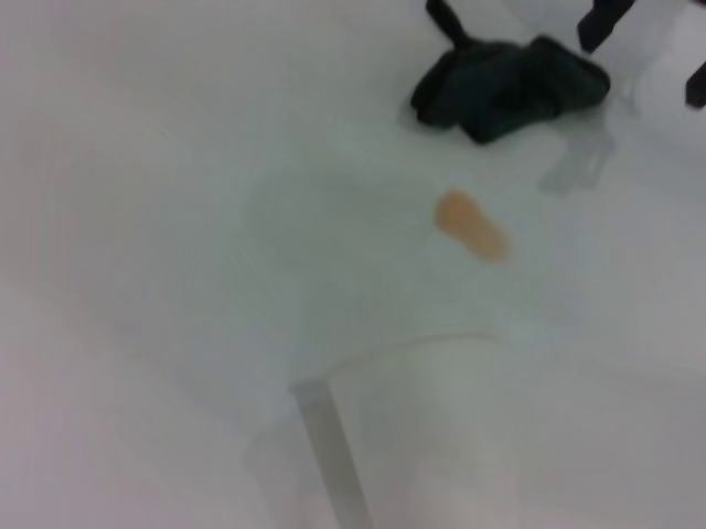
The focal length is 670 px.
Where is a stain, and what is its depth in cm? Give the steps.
Location: (471, 225)
Endpoints: (438, 200), (508, 251)
Apparent span = √((508 − 438)² + (251 − 200)²) = 87 px
Actual span ≈ 4.8 cm
Depth = focal length × actual span / apparent span = 670 × 4.8 / 87 = 37.0 cm
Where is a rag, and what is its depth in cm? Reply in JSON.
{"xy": [509, 87], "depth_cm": 40.3}
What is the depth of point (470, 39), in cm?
45.6
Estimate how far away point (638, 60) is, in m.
0.487
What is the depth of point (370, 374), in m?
0.310
